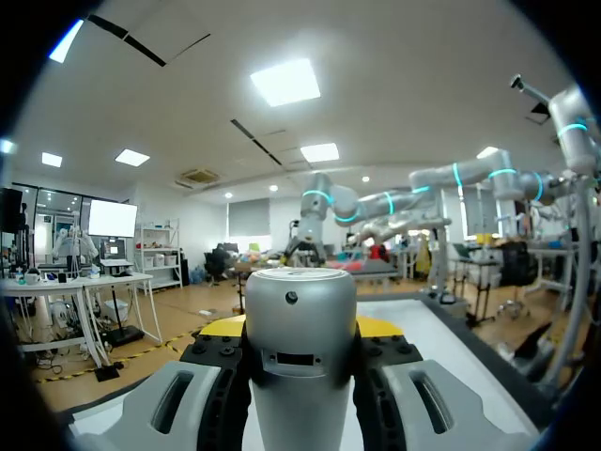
Distance from camera: which is greater, pixel (x=279, y=176) or pixel (x=461, y=308)? Reply in plain English. -> My answer is pixel (x=279, y=176).
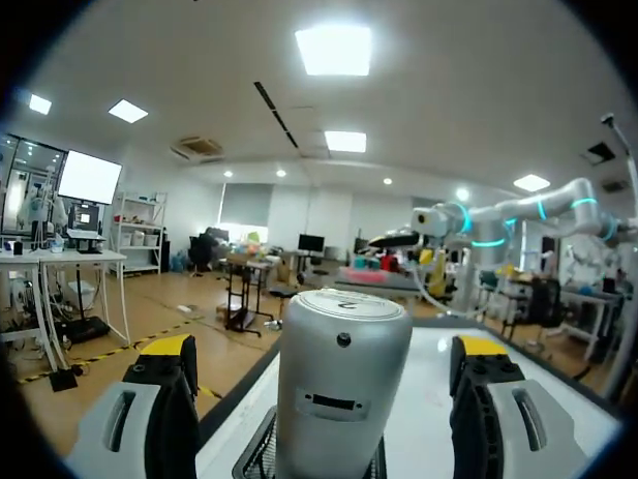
Distance from camera: which is greater, pixel (x=444, y=285) or pixel (x=219, y=124)? Reply in plain English. -> My answer is pixel (x=444, y=285).
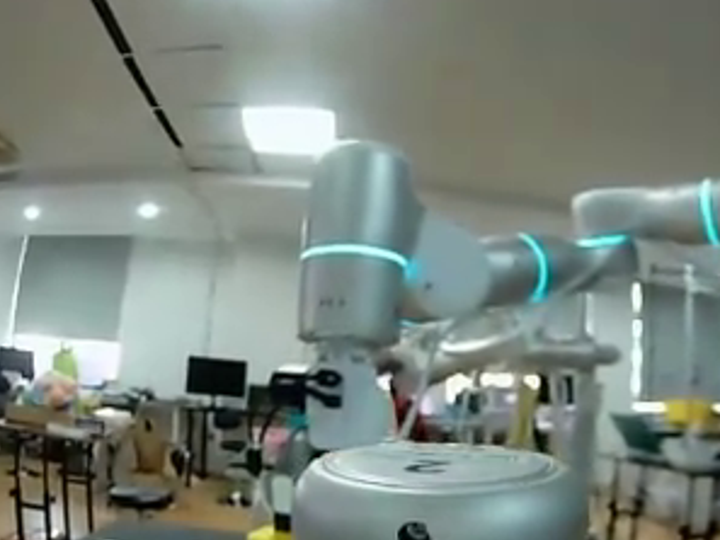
Distance from camera: which is greater, pixel (x=93, y=25) or pixel (x=694, y=35)? Reply in plain English. -> My answer is pixel (x=93, y=25).
